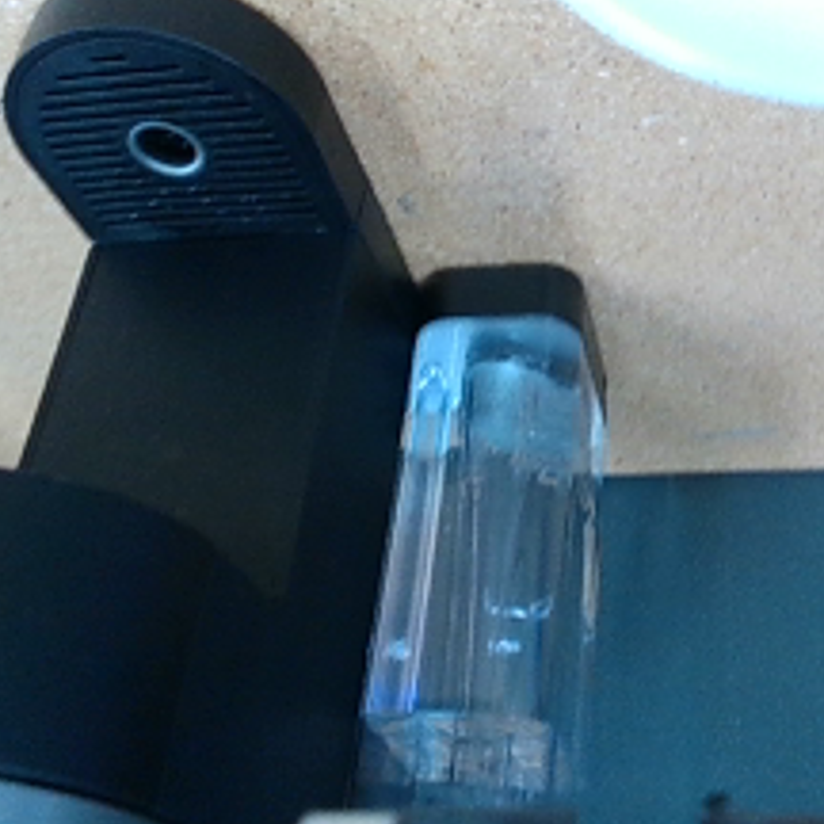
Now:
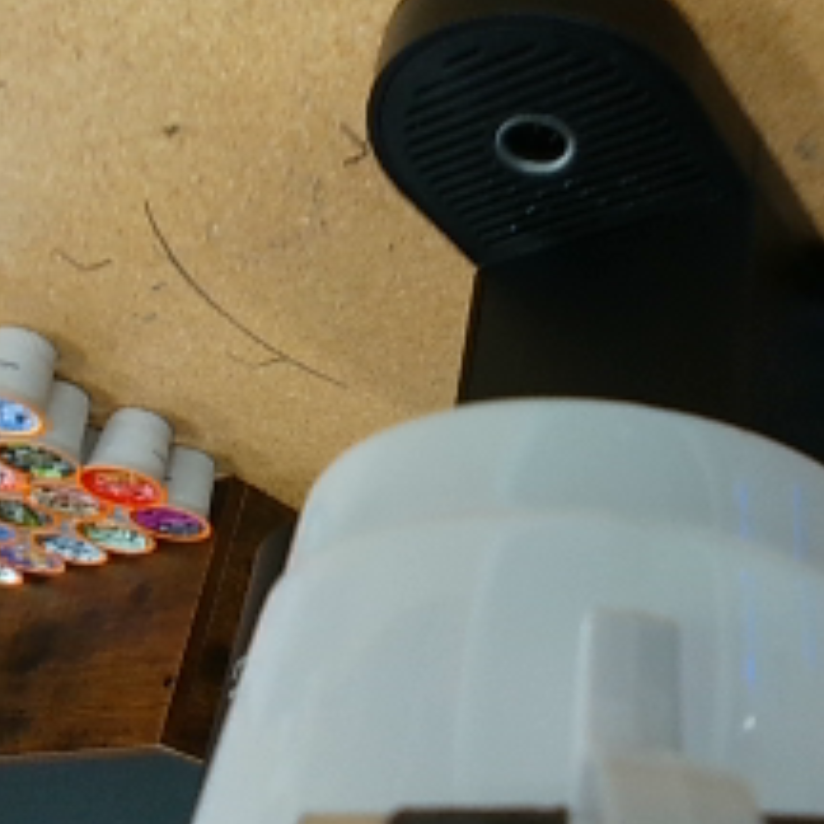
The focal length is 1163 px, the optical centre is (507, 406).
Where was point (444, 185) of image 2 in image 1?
[72, 164]
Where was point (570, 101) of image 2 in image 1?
[204, 120]
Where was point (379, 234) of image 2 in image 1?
out of view
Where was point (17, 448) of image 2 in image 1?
out of view
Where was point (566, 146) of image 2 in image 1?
[195, 157]
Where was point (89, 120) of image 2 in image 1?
out of view
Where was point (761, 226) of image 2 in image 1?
[357, 262]
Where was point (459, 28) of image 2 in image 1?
[110, 35]
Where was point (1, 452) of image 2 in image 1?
out of view
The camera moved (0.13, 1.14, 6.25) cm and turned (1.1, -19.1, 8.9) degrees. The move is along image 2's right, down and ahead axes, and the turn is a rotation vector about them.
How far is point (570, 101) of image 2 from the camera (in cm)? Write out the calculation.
In image 1: (204, 120)
Lens distortion: small
With the camera's turn undone = (204, 120) rotated by (-1.1, 19.1, -8.9) degrees = (560, 172)
Disparity in y = 172 - 101 = 71 px
Pixels from centre = 172 - 406 = -234 px
Depth = (focal length · move down - pixels from centre · move ahead) / disparity = (1163 · 1.14 - (-234) · 6.25) / 71 = (1325.82 - (-1462.5)) / 71 = 2788.32 / 71 = 39.3 cm
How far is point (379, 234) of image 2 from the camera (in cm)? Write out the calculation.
In image 1: out of view, so can't triangulate
Depth ≈ 50.6 cm
